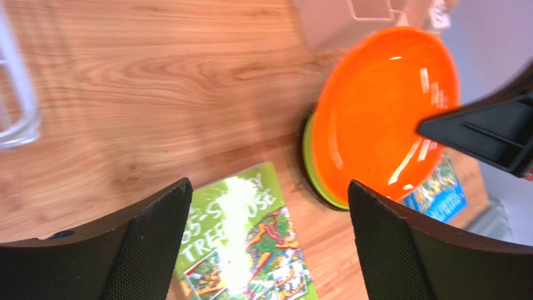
Prompt: lateral offset of the dish rack at (19,104) from the gripper fingers in cm?
Response: Close to 20.9 cm left.

Prompt: Ignoring left-right and up-down, how far ahead of the fingers along the gripper's axis is the dish rack at (19,104) in cm?
Response: 9.0 cm more.

